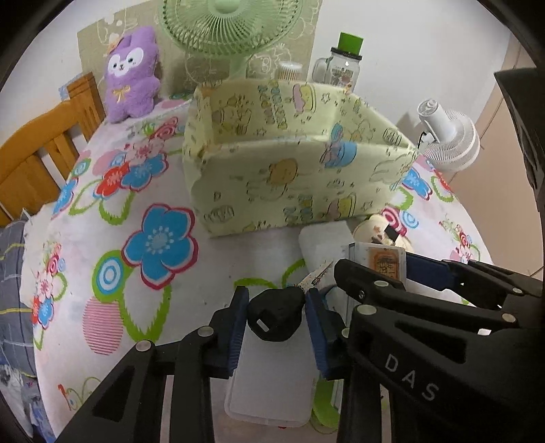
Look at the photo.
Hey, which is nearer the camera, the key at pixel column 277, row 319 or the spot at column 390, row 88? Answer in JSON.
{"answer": "key at pixel column 277, row 319"}
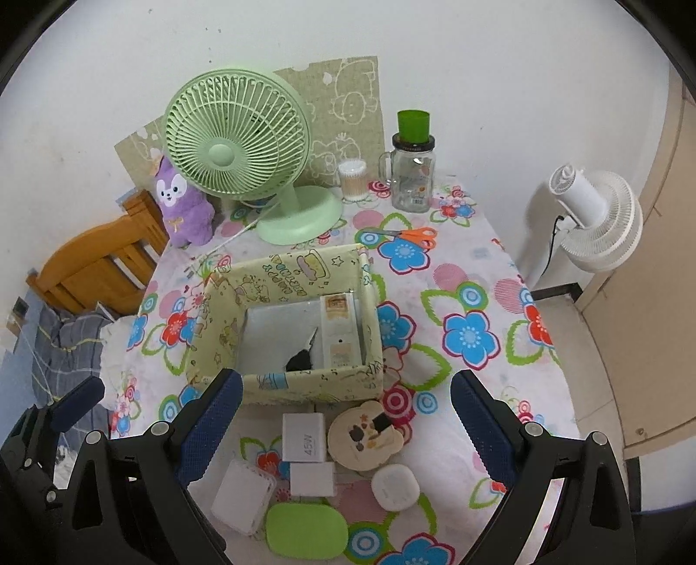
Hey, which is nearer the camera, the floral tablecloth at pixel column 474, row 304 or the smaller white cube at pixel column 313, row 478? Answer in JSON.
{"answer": "smaller white cube"}
